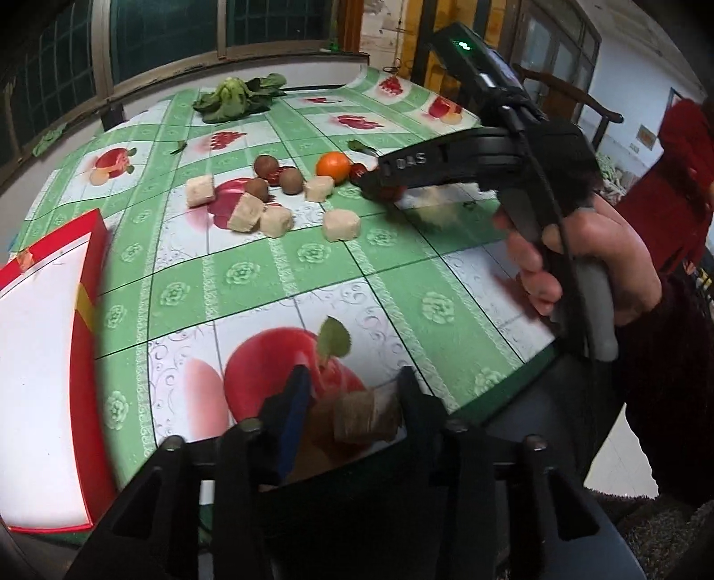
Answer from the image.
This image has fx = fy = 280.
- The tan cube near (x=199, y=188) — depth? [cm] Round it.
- About 19 cm.
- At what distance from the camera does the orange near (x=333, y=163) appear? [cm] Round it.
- About 22 cm.
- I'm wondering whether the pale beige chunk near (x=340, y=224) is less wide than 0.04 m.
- Yes.
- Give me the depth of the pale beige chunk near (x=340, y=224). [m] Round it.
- About 0.18 m.
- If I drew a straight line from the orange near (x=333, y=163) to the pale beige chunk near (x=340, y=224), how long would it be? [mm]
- About 77 mm.
